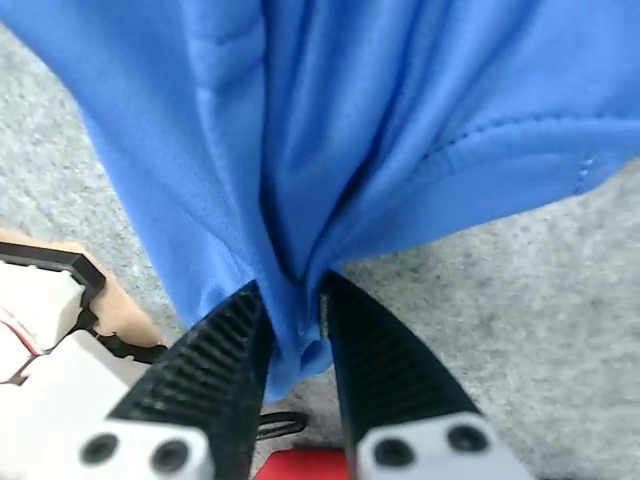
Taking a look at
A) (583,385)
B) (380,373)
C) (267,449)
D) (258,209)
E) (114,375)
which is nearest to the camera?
(380,373)

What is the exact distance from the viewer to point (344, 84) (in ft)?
0.332

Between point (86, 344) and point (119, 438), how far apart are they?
0.118 meters

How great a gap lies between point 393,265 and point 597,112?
0.211ft

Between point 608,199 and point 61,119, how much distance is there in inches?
5.86

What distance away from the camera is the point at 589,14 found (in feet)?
0.278

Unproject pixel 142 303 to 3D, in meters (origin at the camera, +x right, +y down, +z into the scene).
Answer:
(-0.067, 0.028, 0.177)

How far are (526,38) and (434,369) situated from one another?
6.8 centimetres

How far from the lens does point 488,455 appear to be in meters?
0.072

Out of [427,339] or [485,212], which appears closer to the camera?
[485,212]

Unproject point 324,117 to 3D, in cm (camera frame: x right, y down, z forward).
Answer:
(0.2, -2.7, 10.6)

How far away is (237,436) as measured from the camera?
0.297 feet

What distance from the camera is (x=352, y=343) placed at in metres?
0.103

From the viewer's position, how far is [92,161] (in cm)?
14.2

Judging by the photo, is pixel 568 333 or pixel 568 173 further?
pixel 568 333

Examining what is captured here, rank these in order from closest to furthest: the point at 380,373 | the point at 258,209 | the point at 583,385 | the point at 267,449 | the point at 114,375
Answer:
the point at 380,373
the point at 258,209
the point at 583,385
the point at 114,375
the point at 267,449

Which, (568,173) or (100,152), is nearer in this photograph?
(568,173)

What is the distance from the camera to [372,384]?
91 millimetres

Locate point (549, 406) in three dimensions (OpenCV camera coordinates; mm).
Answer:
(78, 58, 152)

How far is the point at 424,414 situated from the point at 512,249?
0.058m

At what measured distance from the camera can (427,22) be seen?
9.2 centimetres

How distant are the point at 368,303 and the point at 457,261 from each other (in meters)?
0.030

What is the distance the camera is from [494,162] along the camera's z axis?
0.102 meters
